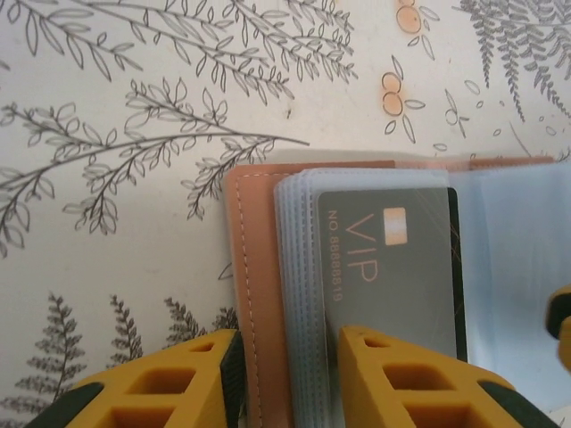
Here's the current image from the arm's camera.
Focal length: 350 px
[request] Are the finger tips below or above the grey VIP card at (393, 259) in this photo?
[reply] Below.
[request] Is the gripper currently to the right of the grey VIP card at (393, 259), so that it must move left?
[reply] No.
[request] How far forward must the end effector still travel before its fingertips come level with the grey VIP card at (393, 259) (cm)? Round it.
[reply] 2 cm.
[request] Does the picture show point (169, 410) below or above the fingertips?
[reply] Below.
